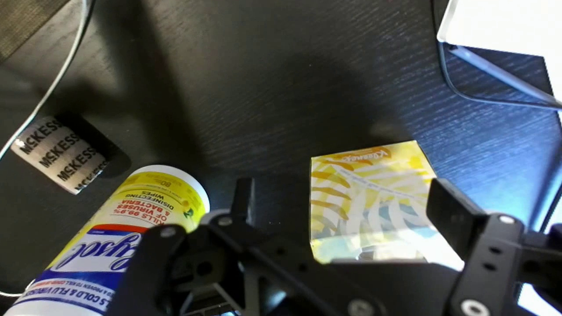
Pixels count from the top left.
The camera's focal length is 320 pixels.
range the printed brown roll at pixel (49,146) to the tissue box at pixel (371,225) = 326 mm
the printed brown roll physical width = 51 mm
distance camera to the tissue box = 245 mm
